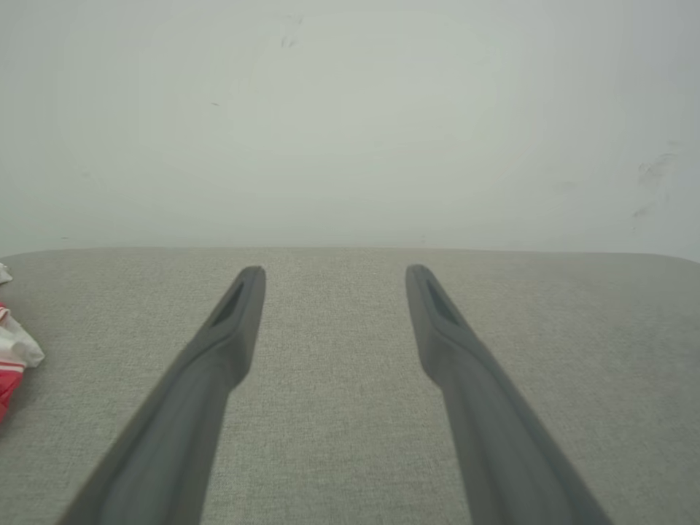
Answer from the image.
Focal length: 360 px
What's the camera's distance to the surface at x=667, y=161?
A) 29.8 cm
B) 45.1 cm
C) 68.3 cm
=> C
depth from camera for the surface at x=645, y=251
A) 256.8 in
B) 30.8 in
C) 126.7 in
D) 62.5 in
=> B
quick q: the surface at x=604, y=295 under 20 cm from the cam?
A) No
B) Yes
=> A
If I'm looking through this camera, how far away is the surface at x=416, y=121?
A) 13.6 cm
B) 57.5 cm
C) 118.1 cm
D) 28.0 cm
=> B
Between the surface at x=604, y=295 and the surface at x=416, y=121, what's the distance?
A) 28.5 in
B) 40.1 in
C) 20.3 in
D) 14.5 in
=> D
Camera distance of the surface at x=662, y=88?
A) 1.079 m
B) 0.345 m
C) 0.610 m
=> C
